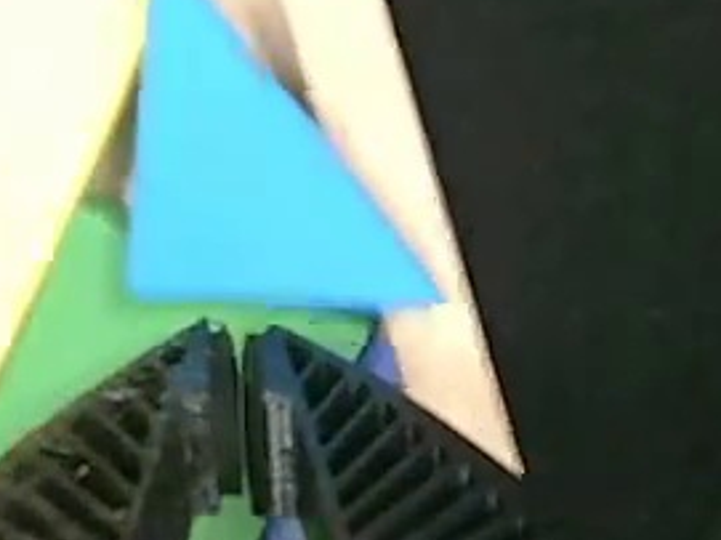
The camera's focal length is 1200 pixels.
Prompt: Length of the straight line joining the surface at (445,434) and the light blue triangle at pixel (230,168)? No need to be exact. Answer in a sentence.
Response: The estimated distance from the light blue triangle at pixel (230,168) to the surface at (445,434) is 4 centimeters.

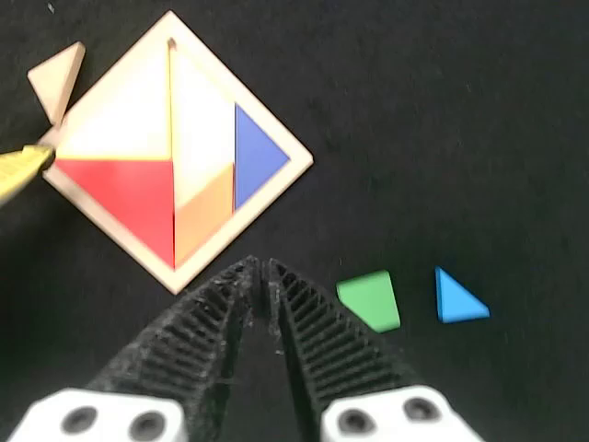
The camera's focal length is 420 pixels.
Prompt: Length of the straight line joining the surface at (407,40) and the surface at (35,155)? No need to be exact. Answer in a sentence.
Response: The estimated distance from the surface at (35,155) to the surface at (407,40) is 23 centimeters.

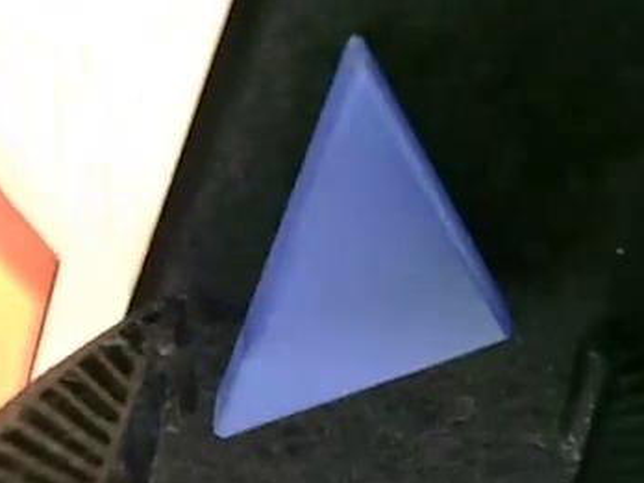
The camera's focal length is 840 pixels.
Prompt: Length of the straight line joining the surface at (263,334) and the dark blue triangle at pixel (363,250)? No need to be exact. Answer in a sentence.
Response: The estimated distance from the dark blue triangle at pixel (363,250) to the surface at (263,334) is 2 centimeters.

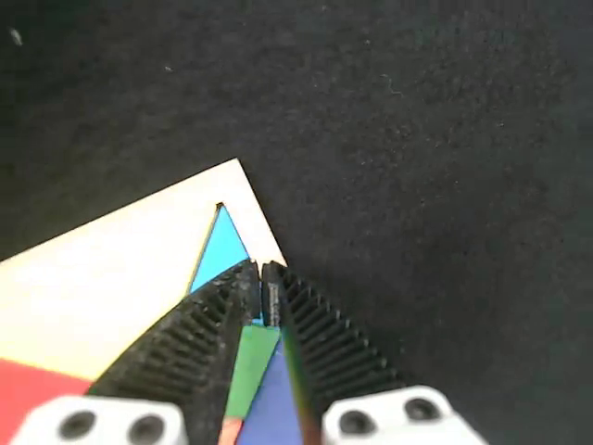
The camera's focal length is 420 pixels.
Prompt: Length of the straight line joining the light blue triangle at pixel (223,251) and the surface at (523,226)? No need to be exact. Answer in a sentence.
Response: The estimated distance from the surface at (523,226) to the light blue triangle at pixel (223,251) is 12 centimeters.

